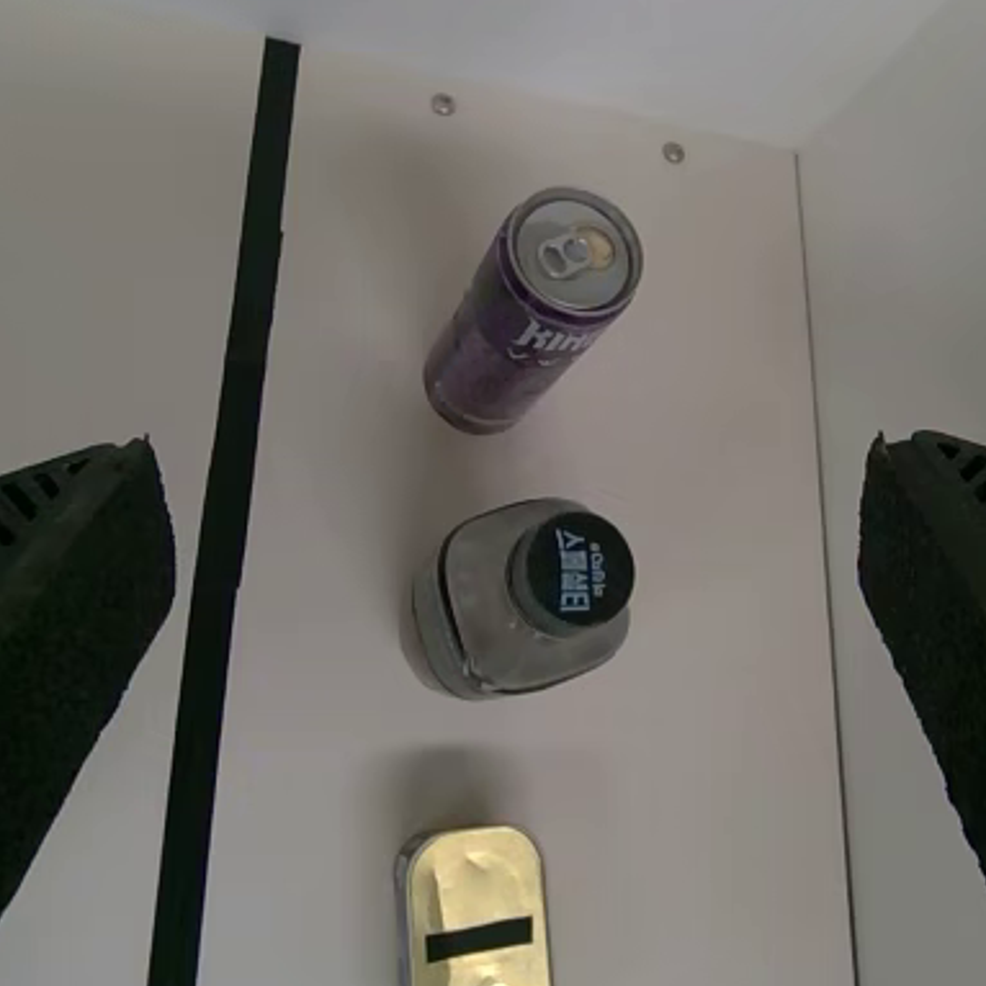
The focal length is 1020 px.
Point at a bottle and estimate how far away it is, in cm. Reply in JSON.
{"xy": [477, 629], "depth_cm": 35.1}
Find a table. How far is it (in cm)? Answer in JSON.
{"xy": [678, 827], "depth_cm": 47.9}
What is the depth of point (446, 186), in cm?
54.8
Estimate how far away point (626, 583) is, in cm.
33.3
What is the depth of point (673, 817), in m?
0.48
